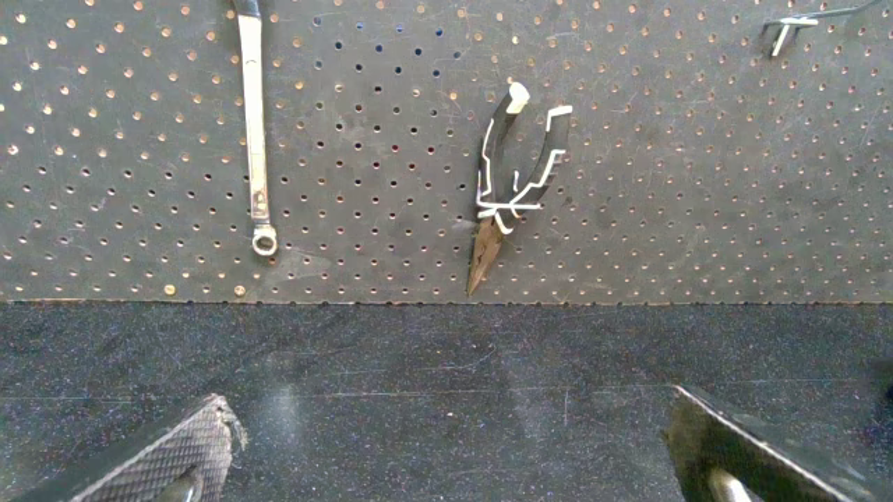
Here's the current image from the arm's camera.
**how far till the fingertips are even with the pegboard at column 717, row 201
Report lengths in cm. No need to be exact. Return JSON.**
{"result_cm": 30}

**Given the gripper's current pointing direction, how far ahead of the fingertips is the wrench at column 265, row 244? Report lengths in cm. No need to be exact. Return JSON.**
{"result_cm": 23}

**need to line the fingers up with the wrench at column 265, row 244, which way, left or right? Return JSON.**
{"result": "left"}

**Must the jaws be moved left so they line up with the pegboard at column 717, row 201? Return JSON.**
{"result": false}

